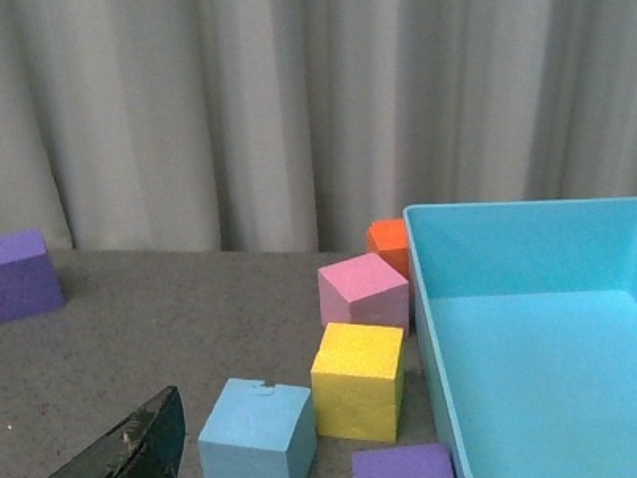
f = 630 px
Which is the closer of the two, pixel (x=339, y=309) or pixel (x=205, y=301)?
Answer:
Pixel (x=339, y=309)
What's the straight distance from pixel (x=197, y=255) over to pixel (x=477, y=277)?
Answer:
Approx. 31.5cm
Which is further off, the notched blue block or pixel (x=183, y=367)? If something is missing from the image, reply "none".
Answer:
Pixel (x=183, y=367)
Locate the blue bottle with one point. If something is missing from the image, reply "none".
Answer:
none
